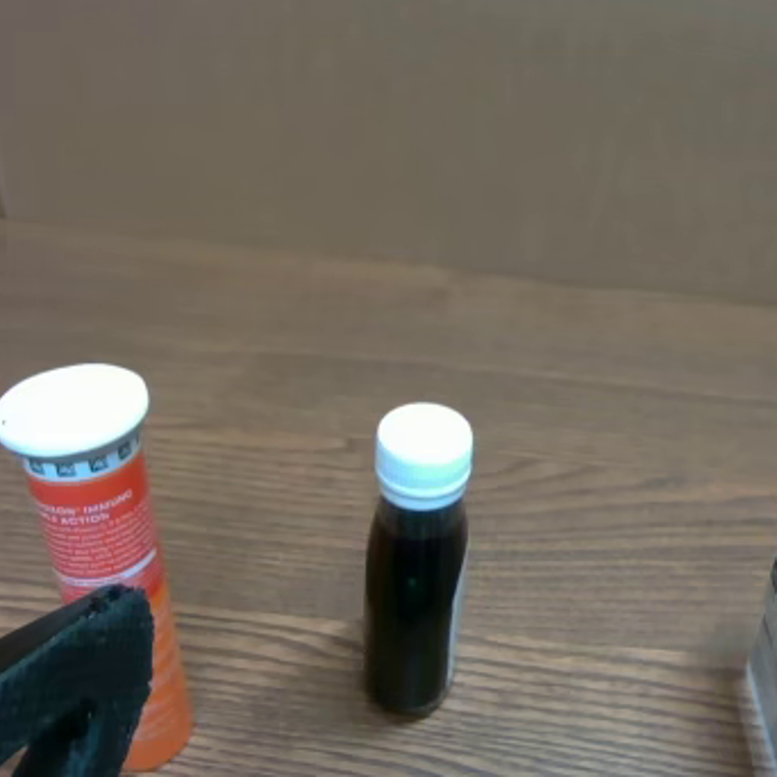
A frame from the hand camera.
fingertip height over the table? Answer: Around 0.166 meters
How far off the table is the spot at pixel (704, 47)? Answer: Around 0.189 meters
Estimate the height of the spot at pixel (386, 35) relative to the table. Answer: Around 0.172 meters
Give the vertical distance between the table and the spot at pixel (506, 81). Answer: Around 0.151 meters
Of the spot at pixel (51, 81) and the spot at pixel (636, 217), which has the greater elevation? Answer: The spot at pixel (51, 81)
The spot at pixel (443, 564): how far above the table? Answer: Around 0.073 meters
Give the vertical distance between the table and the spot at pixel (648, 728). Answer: Around 0.000 meters
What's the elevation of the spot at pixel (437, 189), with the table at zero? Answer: Around 0.066 meters
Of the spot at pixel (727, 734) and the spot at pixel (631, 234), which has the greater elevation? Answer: The spot at pixel (631, 234)
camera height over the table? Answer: Around 0.243 meters
